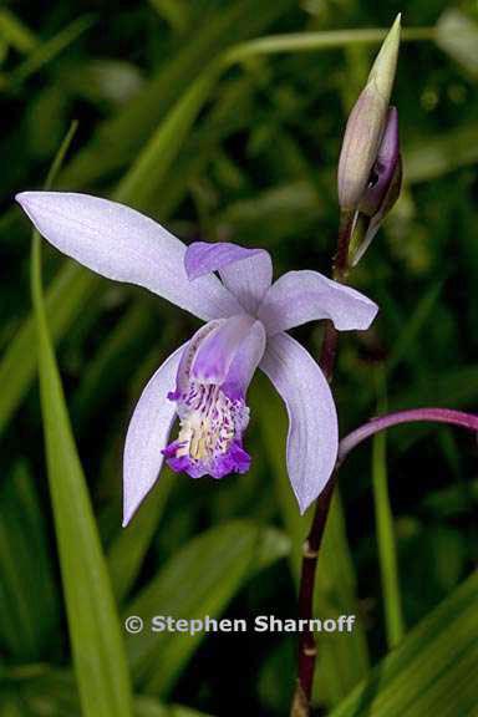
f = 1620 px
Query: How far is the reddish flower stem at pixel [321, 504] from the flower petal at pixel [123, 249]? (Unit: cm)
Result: Approximately 4.3 cm.
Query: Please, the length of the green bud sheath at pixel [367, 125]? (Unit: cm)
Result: Approximately 2.4 cm.
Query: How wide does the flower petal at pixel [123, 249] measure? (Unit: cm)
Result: Approximately 0.9 cm.
